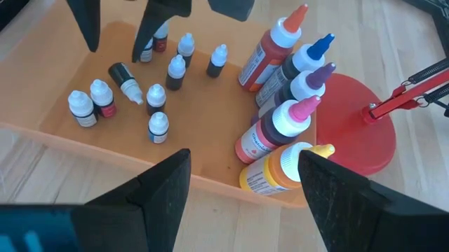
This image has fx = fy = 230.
If the gripper were to line up with the orange tray at (218, 157), would it shift left or right?
left
Estimate how far from the lens the orange tray at (218, 157) is.
0.246 metres
